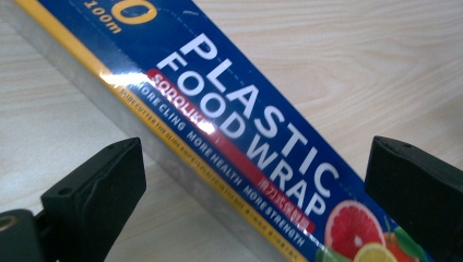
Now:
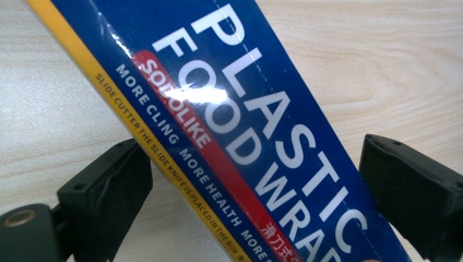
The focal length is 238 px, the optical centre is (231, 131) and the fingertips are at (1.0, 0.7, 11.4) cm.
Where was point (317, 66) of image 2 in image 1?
[277, 76]
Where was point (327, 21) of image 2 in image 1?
[277, 42]
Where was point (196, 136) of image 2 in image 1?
[197, 122]
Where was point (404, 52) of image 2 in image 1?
[343, 57]
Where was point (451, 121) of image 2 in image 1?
[395, 103]
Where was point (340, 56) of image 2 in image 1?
[293, 66]
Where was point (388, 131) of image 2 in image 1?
[347, 119]
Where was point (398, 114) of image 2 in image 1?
[351, 103]
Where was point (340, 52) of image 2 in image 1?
[293, 64]
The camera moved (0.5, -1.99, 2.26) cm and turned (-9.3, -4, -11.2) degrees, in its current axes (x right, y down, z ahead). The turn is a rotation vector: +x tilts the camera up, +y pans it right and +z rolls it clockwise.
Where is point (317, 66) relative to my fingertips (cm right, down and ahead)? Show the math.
In image 1: (277, 76)
Lens distortion: small
Without the rotation = (277, 76) rotated by (9.3, 4, 11.2) degrees = (312, 45)
Disparity in y = 45 - 66 = -21 px
Pixels from centre = 45 - 131 = -86 px
Depth = (focal length × move down - pixels from centre × move ahead) / disparity = (238 × (-1.99) - (-86) × 2.26) / (-21) = (-473.62 - (-194.36)) / (-21) = -279.26 / (-21) = 13.3 cm
Right of the camera = (x - centre x) × depth / focal length = (317 - 231) × 13.3 / 238 = 4.8 cm
Down from the camera = (y - centre y) × depth / focal length = (66 - 131) × 13.3 / 238 = -3.6 cm
Offset = (right, down, depth) - fingertips = (4.8, -3.6, 13.3) - (1.0, 0.7, 11.4) = (3.8, -4.3, 1.9) cm
Is that point where the fingertips would close? no
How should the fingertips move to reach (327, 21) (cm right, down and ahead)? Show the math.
In image 1: (277, 42)
Lens distortion: small
Without the rotation = (277, 42) rotated by (9.3, 4, 11.2) degrees = (321, 6)
Disparity in y = 6 - 21 = -15 px
Pixels from centre = 6 - 131 = -125 px
Depth = (focal length × move down - pixels from centre × move ahead) / disparity = (238 × (-1.99) - (-125) × 2.26) / (-15) = (-473.62 - (-282.5)) / (-15) = -191.12 / (-15) = 12.7 cm
Right of the camera = (x - centre x) × depth / focal length = (327 - 231) × 12.7 / 238 = 5.1 cm
Down from the camera = (y - centre y) × depth / focal length = (21 - 131) × 12.7 / 238 = -5.9 cm
Offset = (right, down, depth) - fingertips = (5.1, -5.9, 12.7) - (1.0, 0.7, 11.4) = (4.1, -6.6, 1.3) cm
Is that point where the fingertips would close? no
